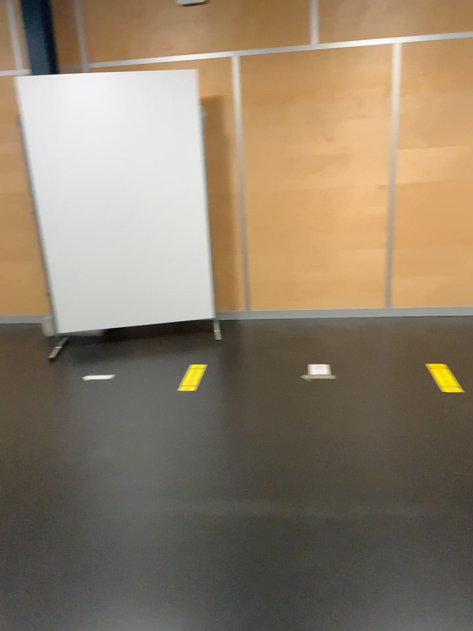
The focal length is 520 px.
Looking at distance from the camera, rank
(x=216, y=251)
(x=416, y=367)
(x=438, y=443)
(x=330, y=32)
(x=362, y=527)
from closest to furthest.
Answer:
(x=362, y=527) → (x=438, y=443) → (x=416, y=367) → (x=330, y=32) → (x=216, y=251)

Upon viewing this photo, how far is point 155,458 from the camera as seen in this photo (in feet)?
8.34

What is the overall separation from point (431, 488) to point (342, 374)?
3.81 feet

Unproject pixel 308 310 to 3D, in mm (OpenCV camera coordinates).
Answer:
(612, 17, 4422)

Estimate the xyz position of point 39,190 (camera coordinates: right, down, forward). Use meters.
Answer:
(-1.41, -0.85, 3.77)

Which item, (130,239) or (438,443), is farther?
(130,239)

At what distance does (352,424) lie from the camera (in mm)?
2746

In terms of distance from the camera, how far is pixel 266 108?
3.98 meters

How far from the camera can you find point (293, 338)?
3988 mm

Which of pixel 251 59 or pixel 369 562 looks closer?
pixel 369 562

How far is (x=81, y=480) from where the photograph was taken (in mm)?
2398

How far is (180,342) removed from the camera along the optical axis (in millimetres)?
4023

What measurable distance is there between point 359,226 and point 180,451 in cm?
242

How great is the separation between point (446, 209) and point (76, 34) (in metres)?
3.11

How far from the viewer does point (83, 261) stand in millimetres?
3865

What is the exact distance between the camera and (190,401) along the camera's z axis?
3.11 metres

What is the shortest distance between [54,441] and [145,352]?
3.99 feet

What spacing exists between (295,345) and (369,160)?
152cm

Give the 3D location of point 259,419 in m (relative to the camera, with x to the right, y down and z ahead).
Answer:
(0.13, 0.60, 2.87)

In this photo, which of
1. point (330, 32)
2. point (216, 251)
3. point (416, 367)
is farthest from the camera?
point (216, 251)

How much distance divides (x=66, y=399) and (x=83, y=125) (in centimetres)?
185

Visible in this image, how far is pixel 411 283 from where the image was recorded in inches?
168
